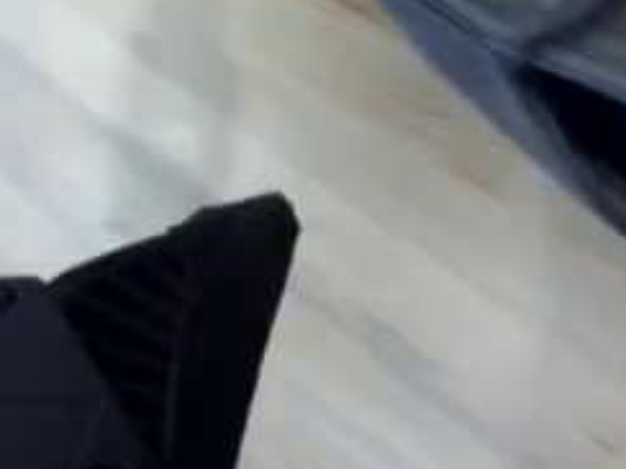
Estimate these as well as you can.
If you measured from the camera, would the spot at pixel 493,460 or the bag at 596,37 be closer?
the bag at 596,37
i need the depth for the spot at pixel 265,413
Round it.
56 cm
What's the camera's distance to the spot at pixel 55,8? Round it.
64 cm
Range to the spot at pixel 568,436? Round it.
42 cm
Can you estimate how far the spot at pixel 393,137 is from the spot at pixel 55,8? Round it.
29 cm
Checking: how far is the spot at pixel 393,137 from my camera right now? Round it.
46 cm
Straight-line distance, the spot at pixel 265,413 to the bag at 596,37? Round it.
34 cm
